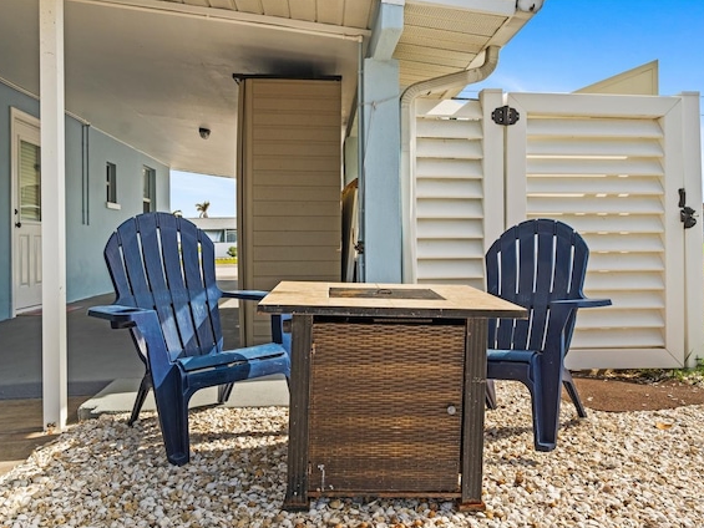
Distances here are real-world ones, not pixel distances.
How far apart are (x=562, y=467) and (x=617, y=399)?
116 cm

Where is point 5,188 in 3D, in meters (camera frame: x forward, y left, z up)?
(5.15, 3.39, 0.74)

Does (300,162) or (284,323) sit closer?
(284,323)

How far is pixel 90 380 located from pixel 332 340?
7.47ft

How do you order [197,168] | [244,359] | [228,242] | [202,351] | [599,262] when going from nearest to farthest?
[244,359] < [202,351] < [599,262] < [197,168] < [228,242]

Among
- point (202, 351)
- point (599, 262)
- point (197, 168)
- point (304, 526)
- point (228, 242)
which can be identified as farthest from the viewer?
point (228, 242)

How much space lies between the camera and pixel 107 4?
2917 millimetres

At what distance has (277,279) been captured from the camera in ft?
13.8

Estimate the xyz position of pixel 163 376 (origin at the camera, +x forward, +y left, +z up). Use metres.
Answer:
(2.08, 0.75, -0.45)

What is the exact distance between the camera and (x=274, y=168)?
13.6 feet

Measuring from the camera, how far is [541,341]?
262cm

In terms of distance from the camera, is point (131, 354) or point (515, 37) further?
point (131, 354)

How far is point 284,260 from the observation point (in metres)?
4.20

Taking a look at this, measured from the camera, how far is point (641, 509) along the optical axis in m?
1.73

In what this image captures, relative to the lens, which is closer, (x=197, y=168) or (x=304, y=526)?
(x=304, y=526)

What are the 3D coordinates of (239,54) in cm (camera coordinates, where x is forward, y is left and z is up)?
(392, 84, 157)

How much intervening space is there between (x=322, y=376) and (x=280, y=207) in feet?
8.66

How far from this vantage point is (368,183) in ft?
10.0

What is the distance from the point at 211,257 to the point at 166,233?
265 millimetres

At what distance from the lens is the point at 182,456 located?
2069 mm

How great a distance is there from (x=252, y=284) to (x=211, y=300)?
57.7 inches

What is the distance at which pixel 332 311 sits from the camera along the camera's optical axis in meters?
1.62

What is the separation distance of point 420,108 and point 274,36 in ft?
3.63
